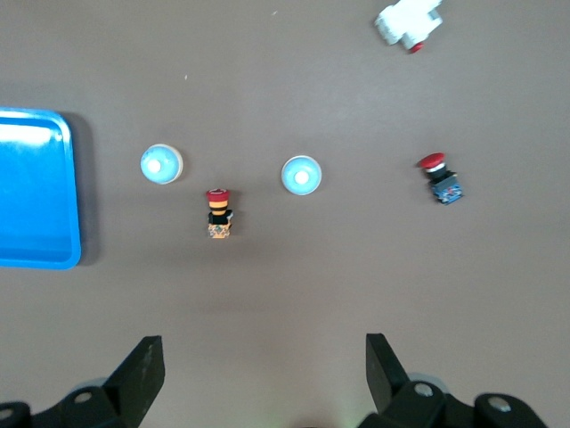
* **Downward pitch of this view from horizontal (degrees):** 77
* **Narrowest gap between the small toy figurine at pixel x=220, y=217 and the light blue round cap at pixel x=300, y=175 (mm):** 88
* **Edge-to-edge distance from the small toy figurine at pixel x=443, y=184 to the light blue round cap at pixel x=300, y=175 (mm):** 154
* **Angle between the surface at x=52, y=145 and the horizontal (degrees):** 0
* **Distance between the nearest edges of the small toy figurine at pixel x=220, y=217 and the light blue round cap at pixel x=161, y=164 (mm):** 52
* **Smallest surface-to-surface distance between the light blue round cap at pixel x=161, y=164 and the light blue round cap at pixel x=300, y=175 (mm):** 160
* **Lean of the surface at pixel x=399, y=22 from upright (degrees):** 79
